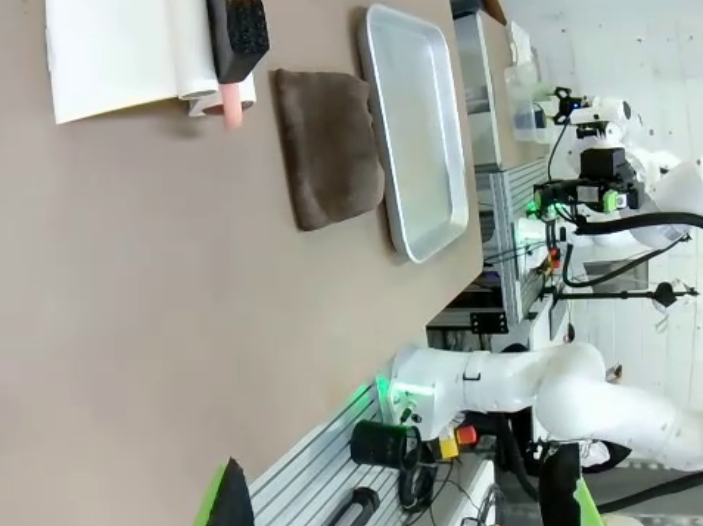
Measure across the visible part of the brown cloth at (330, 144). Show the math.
Actual size ≈ 16.7 cm
Opposite edges: (318, 72), (343, 220)
Size in pixels = √((343 − 318)² + (220 − 72)²) = 150 px
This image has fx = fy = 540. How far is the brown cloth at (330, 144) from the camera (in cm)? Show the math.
Distance = focal length × actual size / size in pixels = 540 × 16.7 / 150 = 60.1 cm
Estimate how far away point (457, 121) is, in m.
0.90
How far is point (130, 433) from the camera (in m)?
0.36
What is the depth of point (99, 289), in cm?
34.1
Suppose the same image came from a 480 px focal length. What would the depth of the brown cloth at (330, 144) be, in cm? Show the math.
Distance = focal length × actual size / size in pixels = 480 × 16.7 / 150 = 53.4 cm
